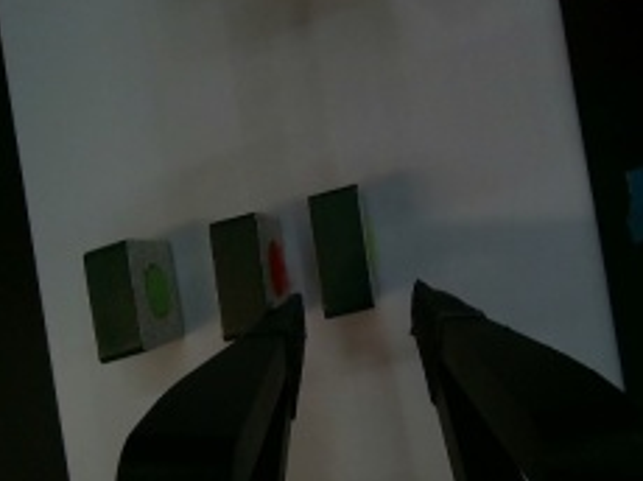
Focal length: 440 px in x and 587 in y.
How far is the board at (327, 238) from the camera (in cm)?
21.3
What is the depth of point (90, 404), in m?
0.22
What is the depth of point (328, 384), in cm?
20.7
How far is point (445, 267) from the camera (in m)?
0.20
